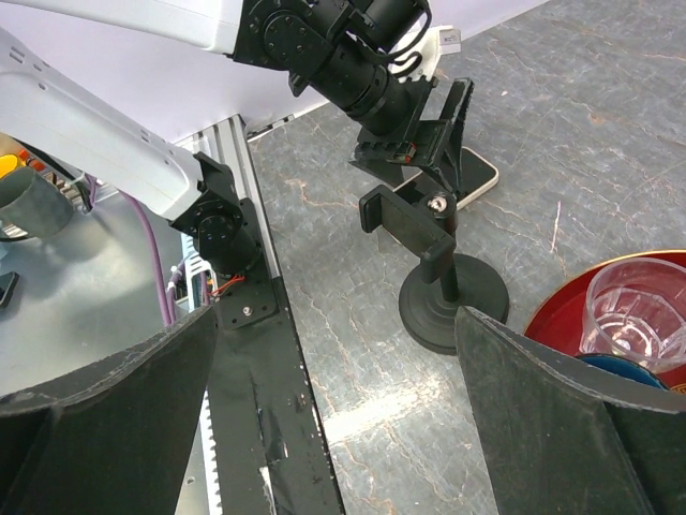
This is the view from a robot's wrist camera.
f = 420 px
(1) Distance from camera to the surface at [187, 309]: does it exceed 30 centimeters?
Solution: Yes
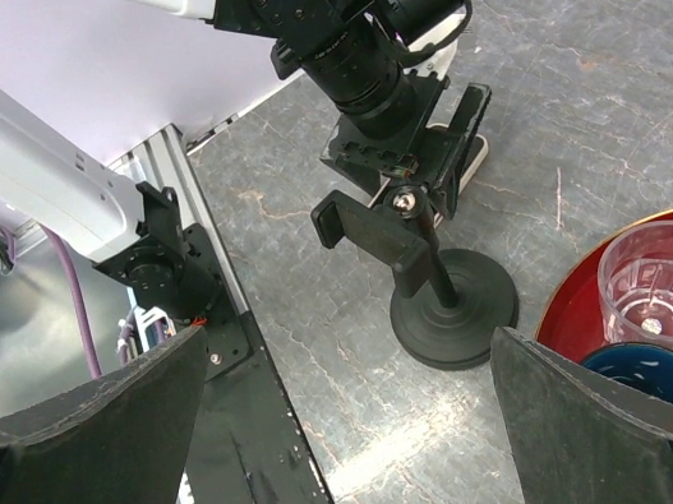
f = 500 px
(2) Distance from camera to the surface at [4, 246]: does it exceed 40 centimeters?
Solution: Yes
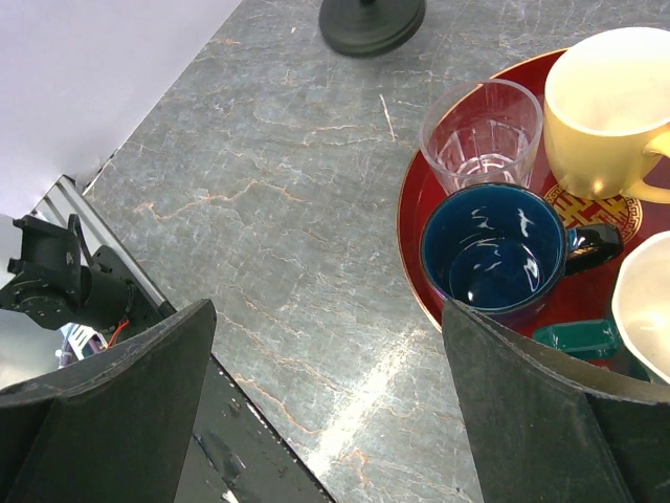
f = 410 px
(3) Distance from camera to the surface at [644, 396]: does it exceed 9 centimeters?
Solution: No
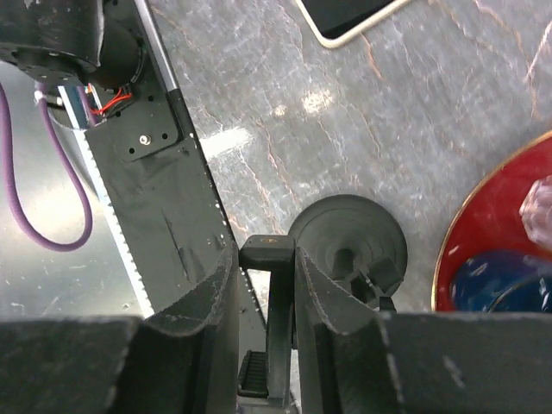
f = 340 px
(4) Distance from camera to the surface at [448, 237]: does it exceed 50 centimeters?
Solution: No
